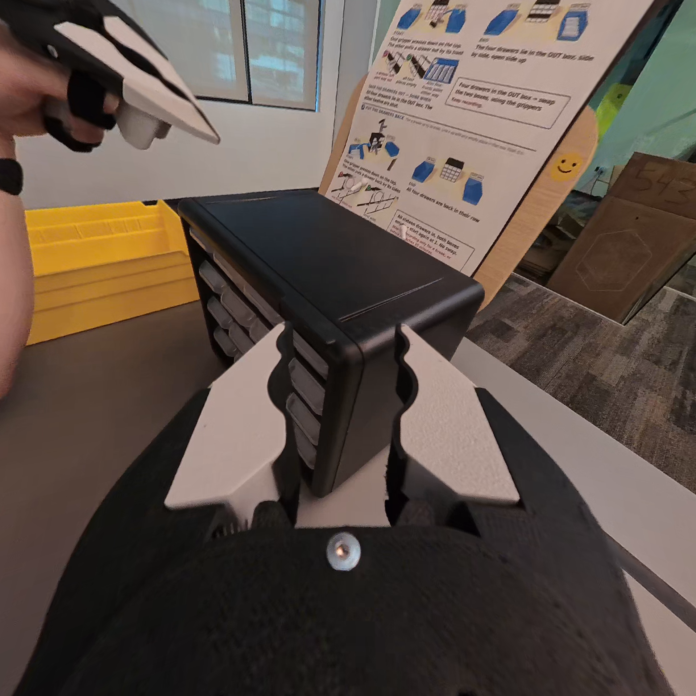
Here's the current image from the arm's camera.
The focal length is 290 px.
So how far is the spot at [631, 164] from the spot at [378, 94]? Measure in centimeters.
235.7

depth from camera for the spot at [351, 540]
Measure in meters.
0.052

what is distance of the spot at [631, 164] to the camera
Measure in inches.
71.3

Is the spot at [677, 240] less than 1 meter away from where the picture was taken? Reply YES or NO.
NO

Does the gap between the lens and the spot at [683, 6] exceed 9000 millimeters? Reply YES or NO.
NO

